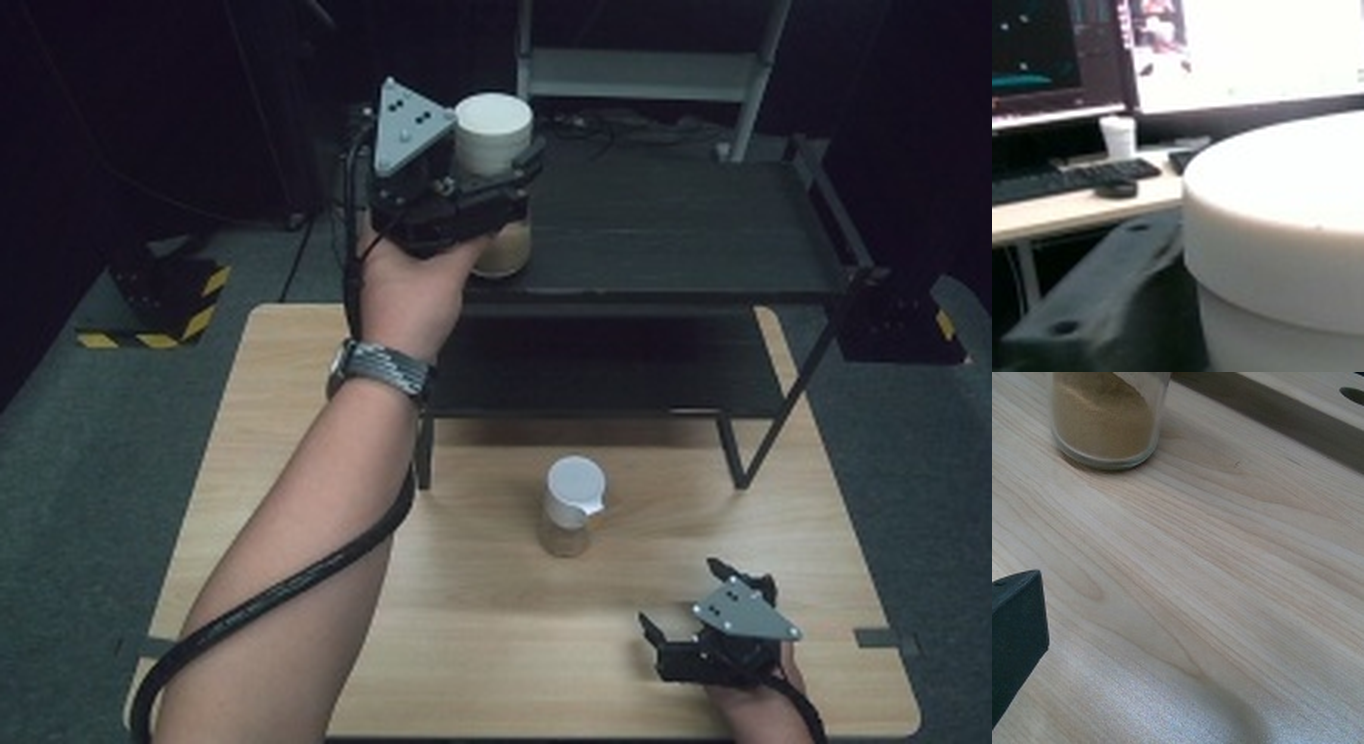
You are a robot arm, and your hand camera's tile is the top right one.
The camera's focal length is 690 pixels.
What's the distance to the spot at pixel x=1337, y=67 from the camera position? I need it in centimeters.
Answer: approximately 175 cm
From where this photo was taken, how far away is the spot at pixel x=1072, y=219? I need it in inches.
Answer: approximately 52 in
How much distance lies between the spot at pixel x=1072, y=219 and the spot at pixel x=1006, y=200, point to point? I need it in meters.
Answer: approximately 0.22 m
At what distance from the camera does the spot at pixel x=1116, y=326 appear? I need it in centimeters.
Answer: approximately 8 cm
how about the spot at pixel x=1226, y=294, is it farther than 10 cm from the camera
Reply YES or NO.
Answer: NO
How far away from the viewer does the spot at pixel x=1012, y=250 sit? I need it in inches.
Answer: approximately 67 in
